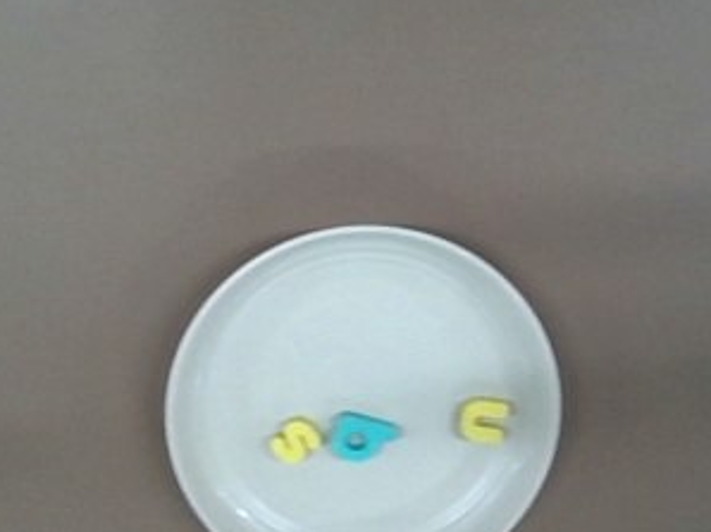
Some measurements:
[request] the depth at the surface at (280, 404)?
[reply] Roughly 48.0 cm from the viewpoint.
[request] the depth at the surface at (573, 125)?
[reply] Roughly 46.5 cm from the viewpoint.
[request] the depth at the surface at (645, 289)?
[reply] Roughly 48.2 cm from the viewpoint.
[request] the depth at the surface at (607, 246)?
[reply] Roughly 47.7 cm from the viewpoint.
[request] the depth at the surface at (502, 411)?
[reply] Roughly 48.0 cm from the viewpoint.
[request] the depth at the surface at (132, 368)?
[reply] Roughly 47.7 cm from the viewpoint.
